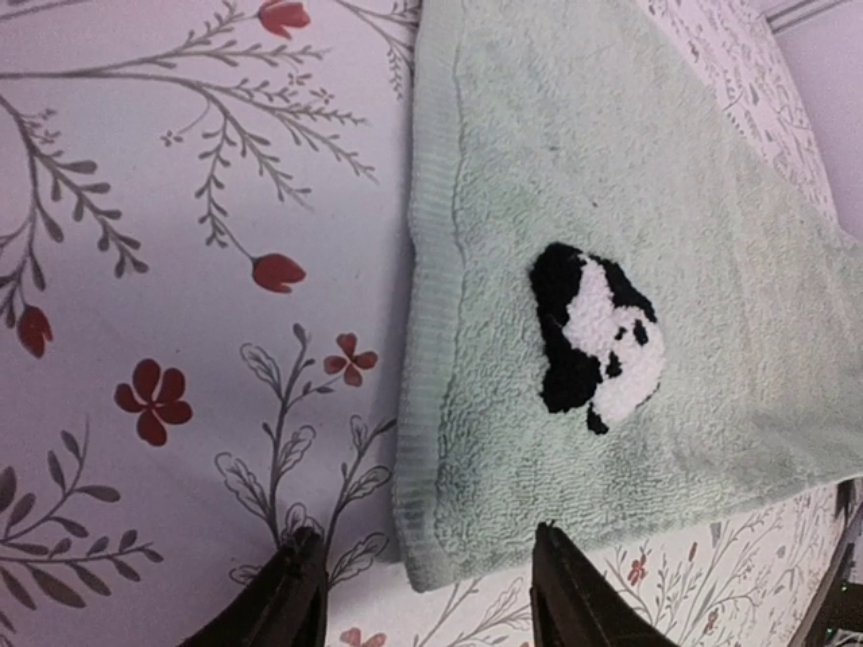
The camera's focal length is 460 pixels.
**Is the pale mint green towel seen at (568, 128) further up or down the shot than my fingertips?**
Up

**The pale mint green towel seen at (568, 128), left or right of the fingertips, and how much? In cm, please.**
5.1 centimetres to the right

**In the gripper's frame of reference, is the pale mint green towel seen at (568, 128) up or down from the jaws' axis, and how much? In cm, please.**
8.3 centimetres up

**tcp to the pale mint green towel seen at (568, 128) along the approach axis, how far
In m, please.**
About 0.105 metres

